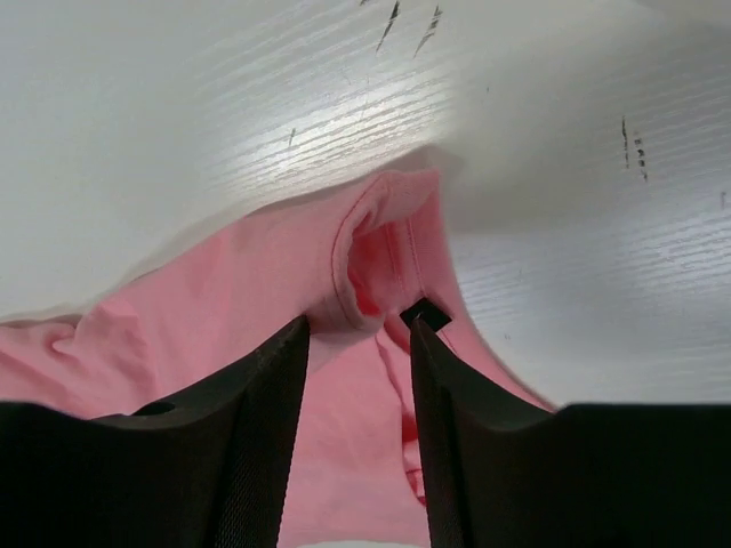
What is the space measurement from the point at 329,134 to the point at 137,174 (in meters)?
0.100

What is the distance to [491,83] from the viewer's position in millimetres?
148

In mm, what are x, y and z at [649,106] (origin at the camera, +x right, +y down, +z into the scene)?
(85, -51, 137)

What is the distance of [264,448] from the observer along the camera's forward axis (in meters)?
0.081

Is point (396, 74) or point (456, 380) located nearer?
point (456, 380)

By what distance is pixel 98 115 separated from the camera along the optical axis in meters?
0.199

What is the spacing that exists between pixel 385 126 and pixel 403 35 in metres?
0.030

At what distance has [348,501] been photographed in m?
0.250

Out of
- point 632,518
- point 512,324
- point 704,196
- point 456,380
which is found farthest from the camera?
point 512,324

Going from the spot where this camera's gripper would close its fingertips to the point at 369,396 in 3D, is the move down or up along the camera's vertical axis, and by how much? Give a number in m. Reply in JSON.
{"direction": "down", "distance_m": 0.042}

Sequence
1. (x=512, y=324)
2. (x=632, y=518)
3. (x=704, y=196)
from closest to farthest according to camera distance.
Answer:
(x=632, y=518) → (x=704, y=196) → (x=512, y=324)

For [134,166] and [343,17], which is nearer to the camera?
[343,17]

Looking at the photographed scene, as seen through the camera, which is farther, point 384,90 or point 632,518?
point 384,90

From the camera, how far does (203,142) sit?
0.189 m

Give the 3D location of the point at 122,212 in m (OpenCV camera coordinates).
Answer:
(-0.125, -0.029, 0.220)

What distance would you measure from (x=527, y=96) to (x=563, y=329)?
0.090 meters

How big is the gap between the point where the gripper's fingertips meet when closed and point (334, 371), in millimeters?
74

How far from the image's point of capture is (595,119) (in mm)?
143

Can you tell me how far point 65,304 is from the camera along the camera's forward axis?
26.6 centimetres

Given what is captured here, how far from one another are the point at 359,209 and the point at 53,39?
159 millimetres

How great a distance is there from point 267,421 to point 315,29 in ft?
0.440

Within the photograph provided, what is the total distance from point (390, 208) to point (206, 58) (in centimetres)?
9.4

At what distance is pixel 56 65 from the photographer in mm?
194

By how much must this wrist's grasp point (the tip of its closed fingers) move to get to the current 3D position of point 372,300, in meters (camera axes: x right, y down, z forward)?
(0.005, -0.007, 0.038)

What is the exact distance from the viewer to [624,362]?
0.581 ft

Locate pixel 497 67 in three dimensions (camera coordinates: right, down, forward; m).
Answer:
(0.040, -0.066, 0.145)

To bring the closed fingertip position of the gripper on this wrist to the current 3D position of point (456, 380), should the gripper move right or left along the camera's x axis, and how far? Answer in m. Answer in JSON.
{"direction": "right", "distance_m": 0.023}
